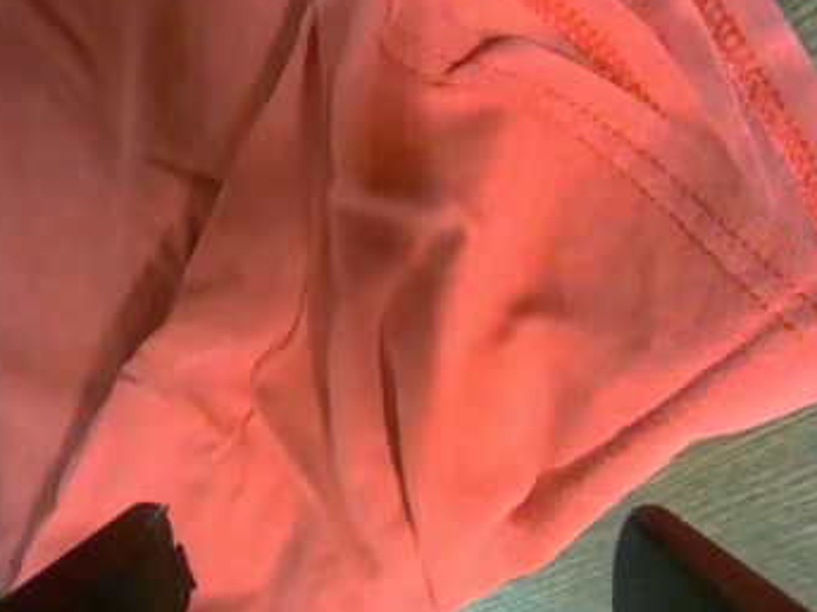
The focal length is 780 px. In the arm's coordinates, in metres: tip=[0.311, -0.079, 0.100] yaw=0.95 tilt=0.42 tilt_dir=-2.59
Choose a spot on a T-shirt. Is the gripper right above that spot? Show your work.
T-shirt: at (263, 182)
Going straight down, the gripper lands at: (546, 325)
Gap right in the picture ≈ -0.078 m
Gap up in the picture ≈ 0.025 m
Picture right, in the arm's axes = (cos(yaw), sin(yaw)) = (cos(0.95), sin(0.95)) = (0.582, 0.813)
Picture up, in the arm's axes = (-sin(yaw), cos(yaw)) = (-0.813, 0.582)
Move = gap right × picture right + gap up × picture up = -0.078 × (0.582, 0.813) + 0.025 × (-0.813, 0.582) = (-0.066, -0.049) m
New position = tip + move = (0.311, -0.079) + (-0.066, -0.049) = (0.245, -0.128) m
Length of the move = √((-0.066)² + (-0.049)²) = 0.082 m
Lined up (within 0.02 m)? 0.082 ≥ 0.02, so no
